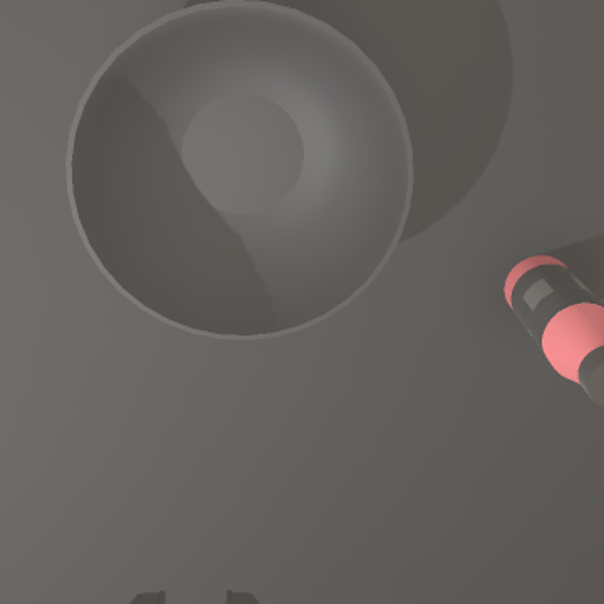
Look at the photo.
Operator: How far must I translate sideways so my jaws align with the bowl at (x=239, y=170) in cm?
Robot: right: 0.2
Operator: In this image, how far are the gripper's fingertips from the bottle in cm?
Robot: 32.9
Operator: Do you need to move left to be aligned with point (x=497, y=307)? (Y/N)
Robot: N
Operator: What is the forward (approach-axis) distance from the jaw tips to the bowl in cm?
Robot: 35.7
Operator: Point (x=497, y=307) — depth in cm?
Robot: 50.8
